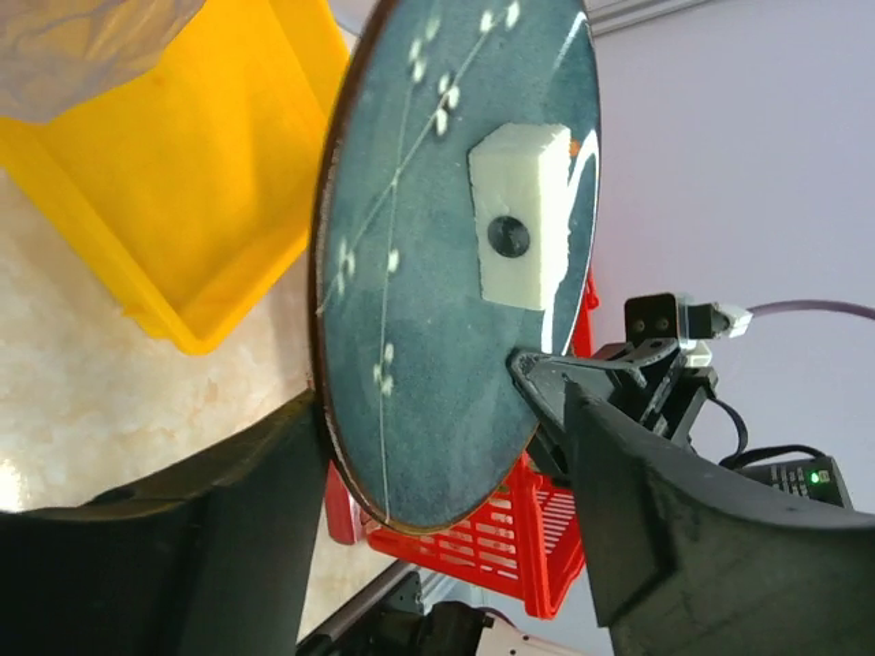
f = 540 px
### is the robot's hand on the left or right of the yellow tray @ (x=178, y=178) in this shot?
right

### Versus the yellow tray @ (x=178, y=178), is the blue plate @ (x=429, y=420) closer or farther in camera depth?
closer

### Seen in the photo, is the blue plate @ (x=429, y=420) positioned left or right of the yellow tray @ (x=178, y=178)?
right

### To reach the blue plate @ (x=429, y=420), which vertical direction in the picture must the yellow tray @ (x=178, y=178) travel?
down

